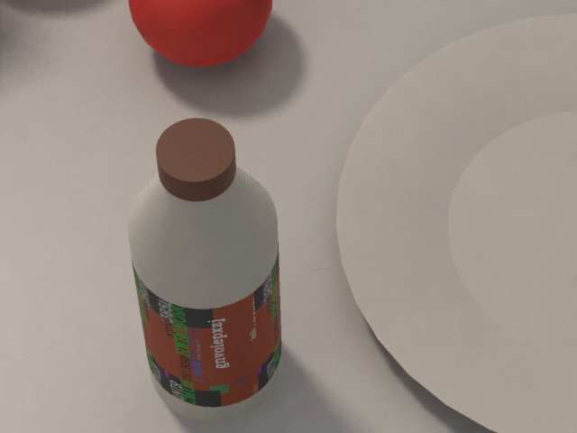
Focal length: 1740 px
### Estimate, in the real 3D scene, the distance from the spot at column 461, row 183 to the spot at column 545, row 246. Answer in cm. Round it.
Approximately 5 cm.

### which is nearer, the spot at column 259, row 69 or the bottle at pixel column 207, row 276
The bottle at pixel column 207, row 276 is closer.

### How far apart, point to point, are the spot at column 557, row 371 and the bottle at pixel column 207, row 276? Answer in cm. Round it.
Roughly 19 cm.

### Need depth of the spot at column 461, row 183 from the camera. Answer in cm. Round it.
Around 84 cm.

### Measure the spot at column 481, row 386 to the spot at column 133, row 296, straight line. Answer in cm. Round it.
It's about 17 cm.

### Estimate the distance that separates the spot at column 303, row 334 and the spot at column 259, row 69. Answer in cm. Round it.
The distance is about 16 cm.

